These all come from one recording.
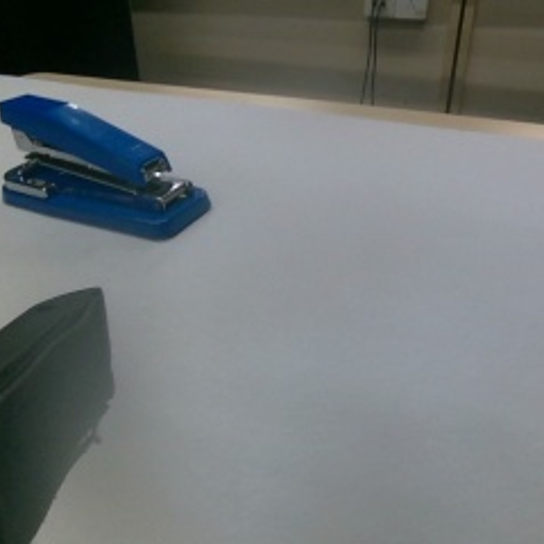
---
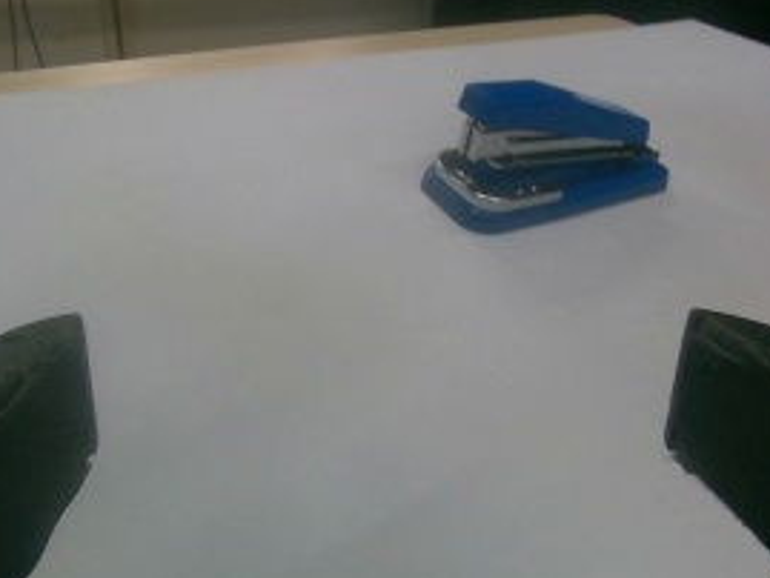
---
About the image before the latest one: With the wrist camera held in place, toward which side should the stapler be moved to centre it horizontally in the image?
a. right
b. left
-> a
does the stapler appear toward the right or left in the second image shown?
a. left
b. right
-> b
